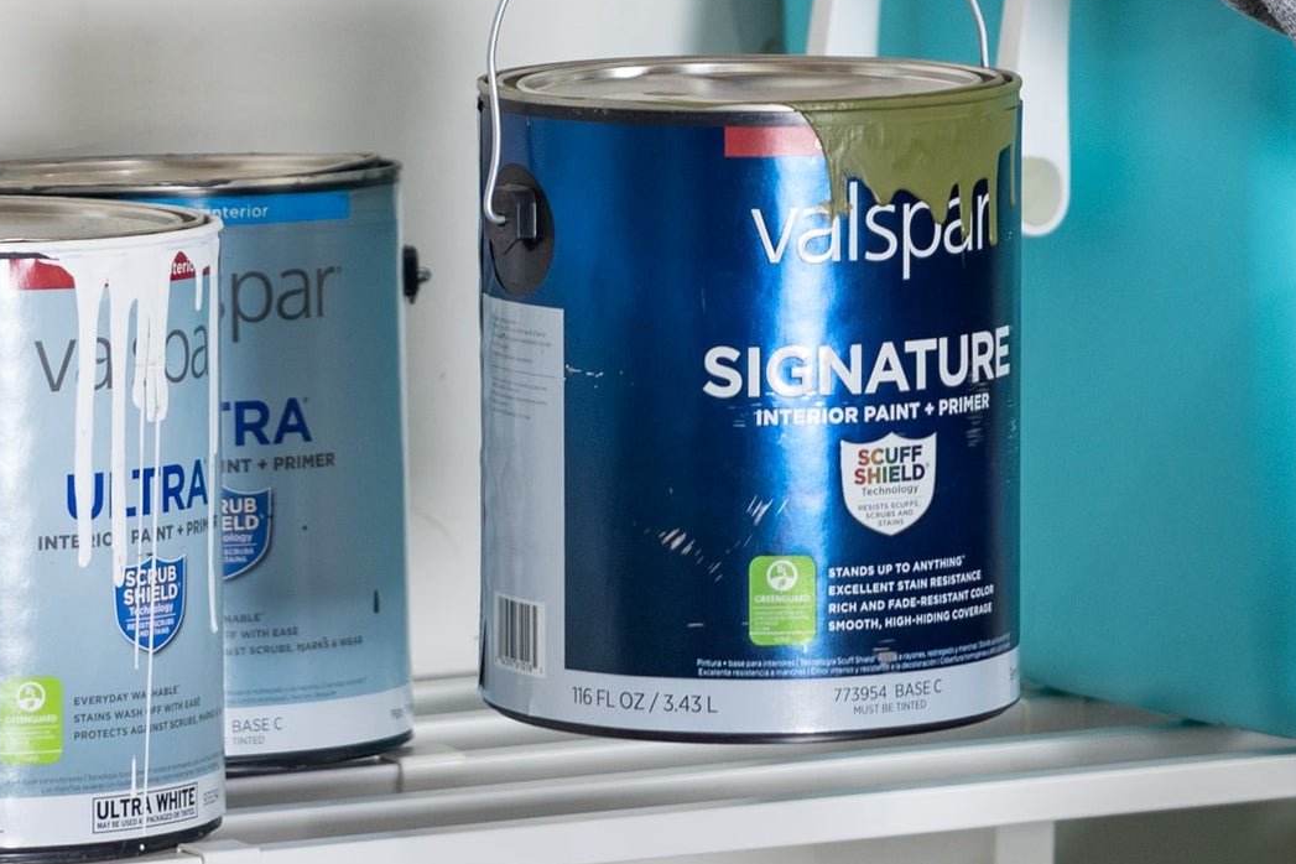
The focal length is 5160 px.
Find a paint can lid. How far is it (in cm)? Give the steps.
Pixel: (745, 87)
Edges: (480, 92), (1015, 82)
Size in the image = sqrt((1015 - 480)^2 + (92 - 82)^2) = 535 px
Actual size ≈ 17.1 cm
Depth = focal length * actual size / size in the image = 5160 * 17.1 / 535 = 164.9 cm
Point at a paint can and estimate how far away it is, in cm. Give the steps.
Pixel: (750, 395)
Edges: (735, 738), (765, 58)
Size in the image = sqrt((765 - 735)^2 + (738 - 58)^2) = 681 px
Actual size ≈ 21.0 cm
Depth = focal length * actual size / size in the image = 5160 * 21.0 / 681 = 159.1 cm
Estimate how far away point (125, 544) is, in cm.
151.0
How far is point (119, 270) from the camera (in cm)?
150.0
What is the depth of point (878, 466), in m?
1.588
